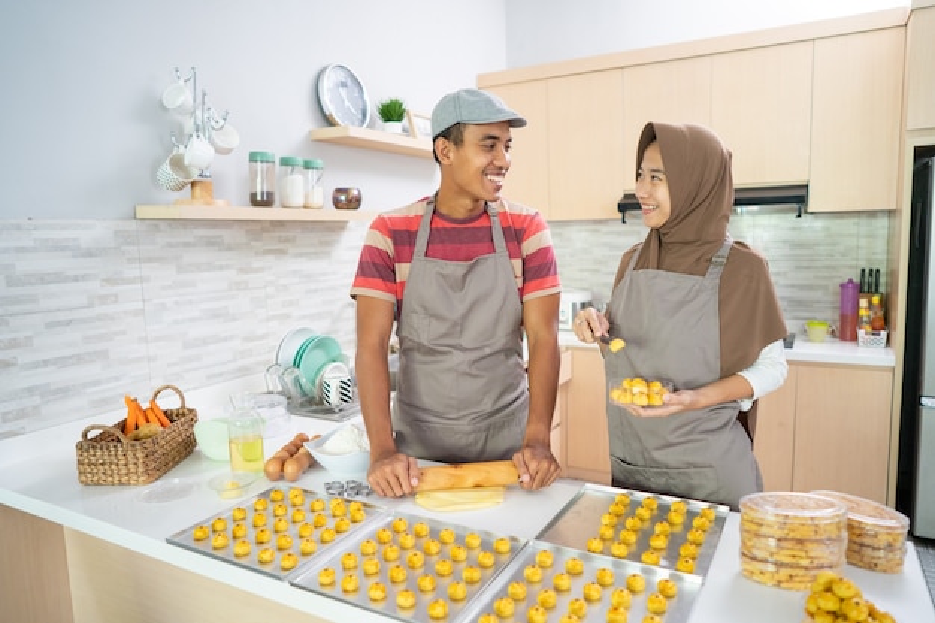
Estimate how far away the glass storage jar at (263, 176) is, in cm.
247.7
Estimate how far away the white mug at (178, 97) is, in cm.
217.6
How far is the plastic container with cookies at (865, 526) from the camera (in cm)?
110.9
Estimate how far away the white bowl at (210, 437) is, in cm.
184.0
